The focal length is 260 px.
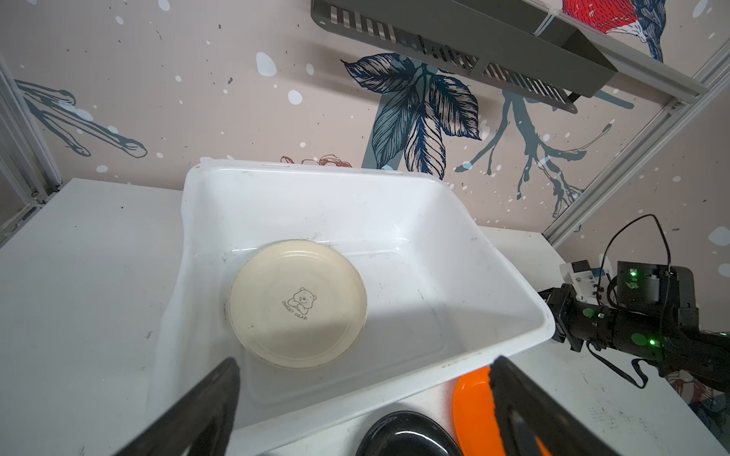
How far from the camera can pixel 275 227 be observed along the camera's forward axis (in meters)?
0.435

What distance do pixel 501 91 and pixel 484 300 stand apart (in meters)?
0.383

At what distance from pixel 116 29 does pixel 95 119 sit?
14.3cm

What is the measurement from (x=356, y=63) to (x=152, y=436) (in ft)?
1.570

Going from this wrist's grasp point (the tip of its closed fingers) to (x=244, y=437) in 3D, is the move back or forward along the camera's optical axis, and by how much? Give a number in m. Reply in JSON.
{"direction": "forward", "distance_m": 0.075}

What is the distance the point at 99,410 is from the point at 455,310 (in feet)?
1.551

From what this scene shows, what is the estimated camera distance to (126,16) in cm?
34.4

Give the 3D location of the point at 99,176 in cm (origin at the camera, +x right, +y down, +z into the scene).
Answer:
(-47.8, -7.8, 46.3)

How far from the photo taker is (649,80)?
1.595ft

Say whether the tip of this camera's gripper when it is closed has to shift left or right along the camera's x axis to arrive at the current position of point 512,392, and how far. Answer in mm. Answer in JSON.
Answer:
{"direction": "right", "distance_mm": 48}

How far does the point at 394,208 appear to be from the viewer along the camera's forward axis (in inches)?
19.65

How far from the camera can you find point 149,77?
1.277 ft

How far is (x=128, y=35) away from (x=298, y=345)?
18.34 inches

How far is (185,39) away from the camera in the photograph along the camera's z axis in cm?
37.1

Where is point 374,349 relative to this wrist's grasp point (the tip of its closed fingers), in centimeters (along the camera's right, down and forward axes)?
(1.8, 12.6, 29.0)

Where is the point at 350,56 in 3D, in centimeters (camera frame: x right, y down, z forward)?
(-2.2, -25.7, 42.5)

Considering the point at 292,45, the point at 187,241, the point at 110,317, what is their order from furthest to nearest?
the point at 292,45 → the point at 110,317 → the point at 187,241

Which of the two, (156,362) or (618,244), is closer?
(156,362)

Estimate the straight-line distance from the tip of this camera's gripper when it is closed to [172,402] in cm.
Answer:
15.8

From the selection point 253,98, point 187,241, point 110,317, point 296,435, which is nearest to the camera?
point 296,435

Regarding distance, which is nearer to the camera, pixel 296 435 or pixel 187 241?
pixel 296 435

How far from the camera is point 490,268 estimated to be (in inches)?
15.63

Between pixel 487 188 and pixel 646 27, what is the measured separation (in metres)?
0.374

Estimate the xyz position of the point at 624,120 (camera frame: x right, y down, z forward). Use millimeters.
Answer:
(604, -220, 590)

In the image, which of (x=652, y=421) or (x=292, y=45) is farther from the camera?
(x=652, y=421)

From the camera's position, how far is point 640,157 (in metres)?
0.621

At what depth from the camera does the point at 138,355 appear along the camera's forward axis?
0.298m
